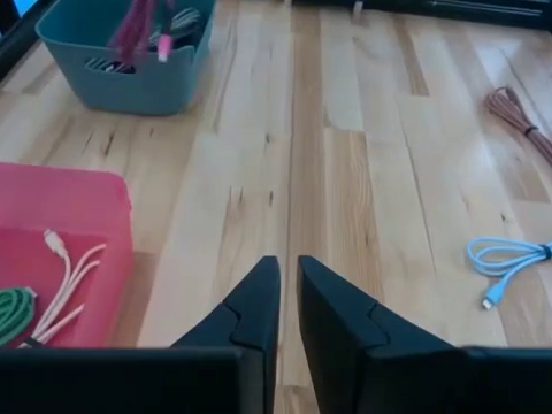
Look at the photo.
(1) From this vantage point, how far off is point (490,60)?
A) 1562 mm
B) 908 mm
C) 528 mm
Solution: C
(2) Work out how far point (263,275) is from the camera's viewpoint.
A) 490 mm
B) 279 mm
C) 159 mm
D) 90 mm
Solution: D
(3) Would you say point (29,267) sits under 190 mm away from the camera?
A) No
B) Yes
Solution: A
